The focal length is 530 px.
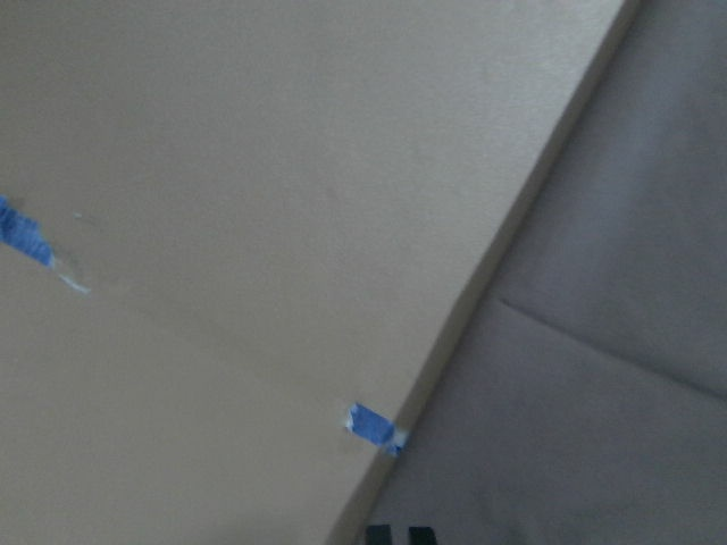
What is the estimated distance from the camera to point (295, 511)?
191 millimetres

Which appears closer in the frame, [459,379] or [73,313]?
[73,313]

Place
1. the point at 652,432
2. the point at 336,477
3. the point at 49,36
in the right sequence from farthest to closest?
1. the point at 652,432
2. the point at 336,477
3. the point at 49,36

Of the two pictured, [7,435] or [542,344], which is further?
[542,344]

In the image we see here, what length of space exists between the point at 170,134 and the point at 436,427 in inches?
5.53

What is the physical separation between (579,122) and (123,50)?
165 millimetres

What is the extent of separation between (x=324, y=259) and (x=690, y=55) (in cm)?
16.9

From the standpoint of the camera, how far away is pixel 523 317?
8.01 inches

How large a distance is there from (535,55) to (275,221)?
0.117 m

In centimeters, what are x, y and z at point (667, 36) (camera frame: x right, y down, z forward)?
(12.0, -9.5, 20.9)

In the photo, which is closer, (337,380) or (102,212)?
(102,212)

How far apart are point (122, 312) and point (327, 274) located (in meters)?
0.069

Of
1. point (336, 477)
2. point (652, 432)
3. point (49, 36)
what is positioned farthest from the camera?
point (652, 432)

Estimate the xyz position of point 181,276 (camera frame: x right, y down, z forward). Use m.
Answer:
(-0.061, 0.000, 0.176)

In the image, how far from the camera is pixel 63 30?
16.2cm

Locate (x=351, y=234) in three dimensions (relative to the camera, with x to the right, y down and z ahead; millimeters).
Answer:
(-4, -15, 188)

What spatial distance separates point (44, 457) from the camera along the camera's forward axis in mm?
170

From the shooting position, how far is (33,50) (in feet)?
0.527

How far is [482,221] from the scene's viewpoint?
0.655 ft

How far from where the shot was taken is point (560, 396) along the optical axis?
8.22 inches

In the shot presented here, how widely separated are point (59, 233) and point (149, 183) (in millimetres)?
31

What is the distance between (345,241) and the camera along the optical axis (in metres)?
0.188

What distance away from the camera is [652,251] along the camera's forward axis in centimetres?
21.4
